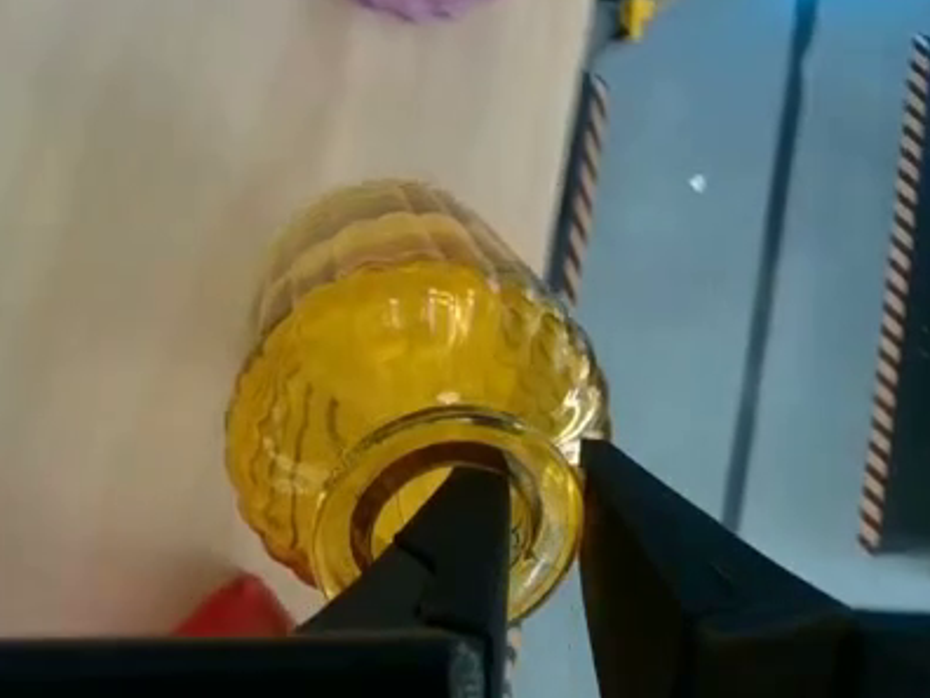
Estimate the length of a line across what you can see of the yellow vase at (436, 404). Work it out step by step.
Physical size ≈ 4.8 cm
Endpoints: (250, 360), (579, 439)
Size in the image = √((579 - 250)² + (439 - 360)²) = 338 px
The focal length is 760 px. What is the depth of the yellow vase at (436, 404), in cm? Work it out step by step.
Depth = focal length × physical size / size in the image = 760 × 4.8 / 338 = 10.8 cm
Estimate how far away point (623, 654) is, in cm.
8.0
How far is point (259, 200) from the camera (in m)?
0.193
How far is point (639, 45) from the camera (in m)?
1.574
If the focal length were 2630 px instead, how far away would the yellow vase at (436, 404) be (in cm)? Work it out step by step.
Depth = focal length × physical size / size in the image = 2630 × 4.8 / 338 = 37.3 cm
